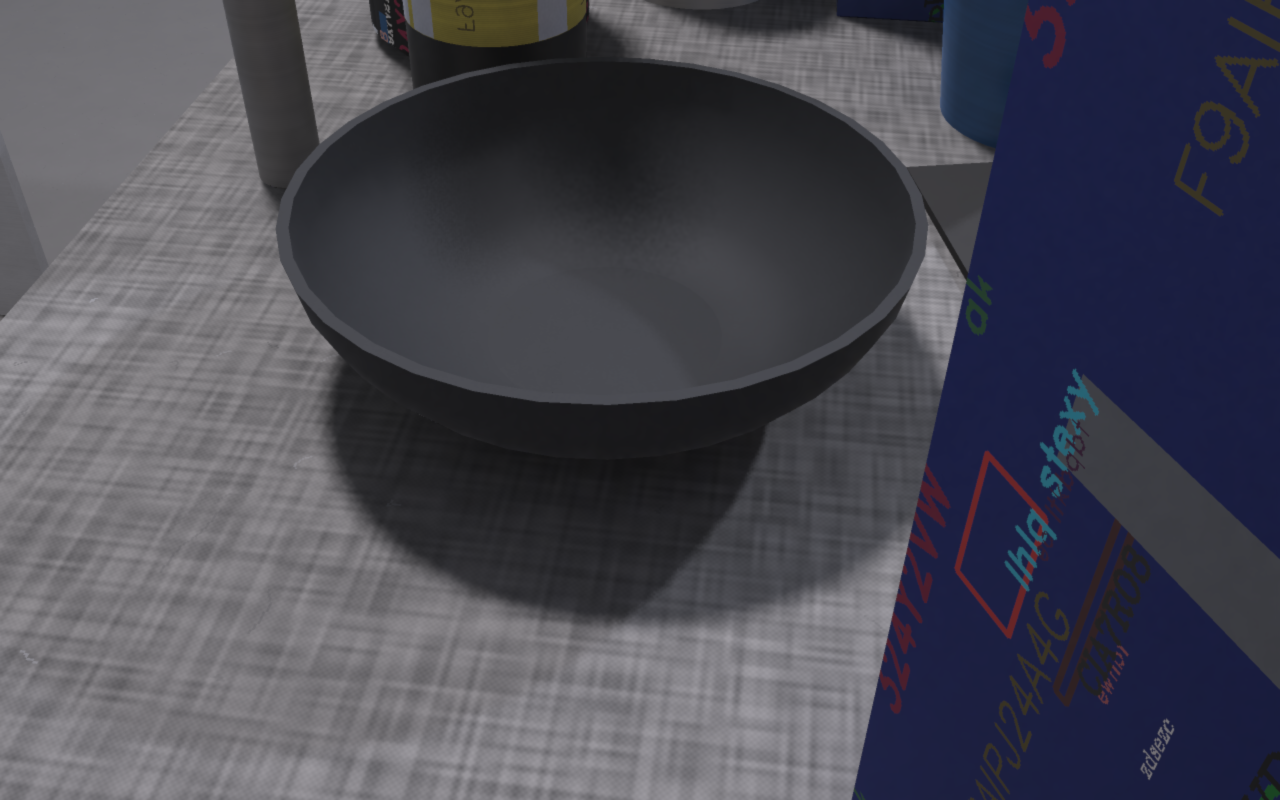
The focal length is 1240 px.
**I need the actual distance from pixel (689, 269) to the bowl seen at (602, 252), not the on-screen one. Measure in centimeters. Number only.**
2.7

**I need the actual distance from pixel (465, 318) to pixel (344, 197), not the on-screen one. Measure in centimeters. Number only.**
4.5

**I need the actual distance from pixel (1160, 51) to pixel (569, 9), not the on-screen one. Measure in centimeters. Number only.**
30.8

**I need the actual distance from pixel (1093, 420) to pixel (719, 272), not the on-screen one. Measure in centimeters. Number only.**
23.1

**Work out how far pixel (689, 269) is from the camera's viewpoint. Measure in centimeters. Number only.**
35.9

